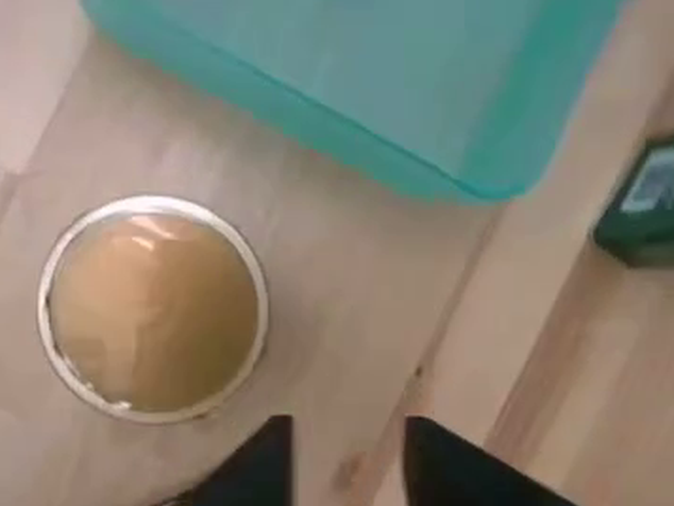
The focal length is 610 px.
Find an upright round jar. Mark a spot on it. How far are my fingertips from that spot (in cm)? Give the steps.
Where the fingertips would meet: at (344, 450), depth ≈ 11.0 cm
Upright round jar: at (151, 308), depth ≈ 26.3 cm
Ahead = object depth − fingertip depth = 26.3 − 11.0 = 15.3 cm
Right of the fingertips ≈ -6.8 cm
Down from the fingertips ≈ -3.4 cm
Total distance = √(ahead² + right² + down²) = √(15.3² + (-6.8)² + (-3.4)²) = 17.1 cm
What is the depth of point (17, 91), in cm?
24.7
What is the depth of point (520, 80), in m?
0.257
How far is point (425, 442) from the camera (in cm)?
9.2
